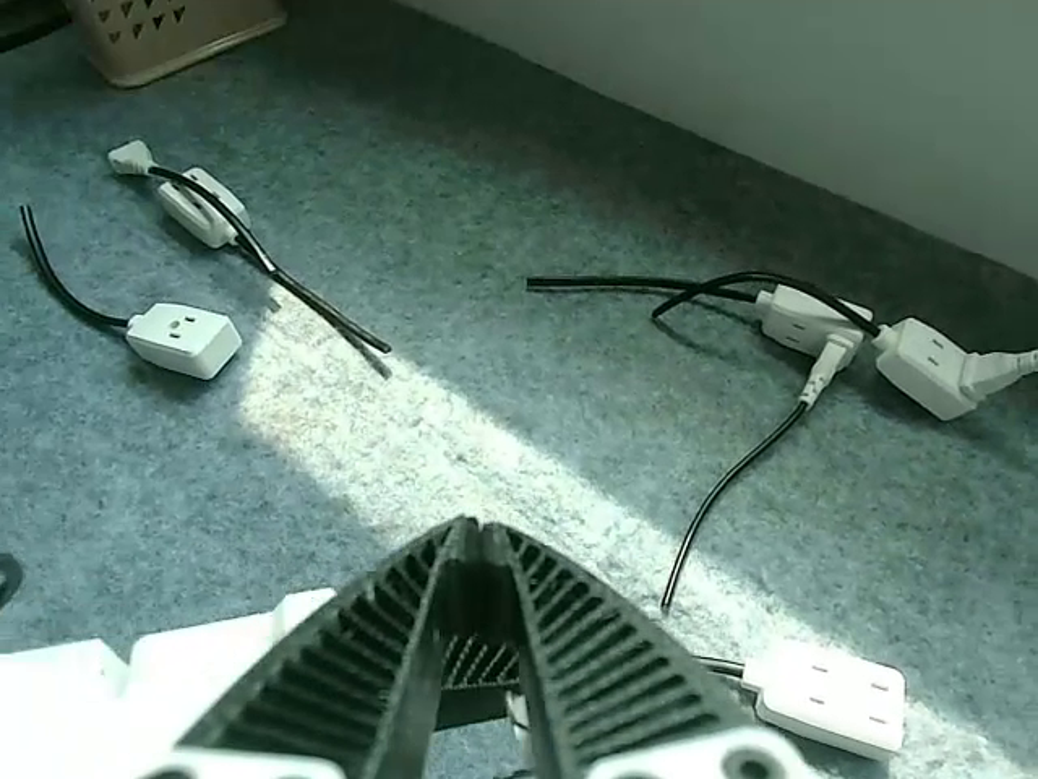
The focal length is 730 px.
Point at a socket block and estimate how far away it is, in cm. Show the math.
Location: (827, 693)
Opposite edges: (812, 739), (840, 650)
Apparent size = √((840 - 812)² + (739 - 650)²) = 93 px
Physical size ≈ 3.4 cm
Distance from the camera = focal length · physical size / apparent size = 730 · 3.4 / 93 = 26.7 cm
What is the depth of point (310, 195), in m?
0.457
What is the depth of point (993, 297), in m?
0.415
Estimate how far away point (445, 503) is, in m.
0.333
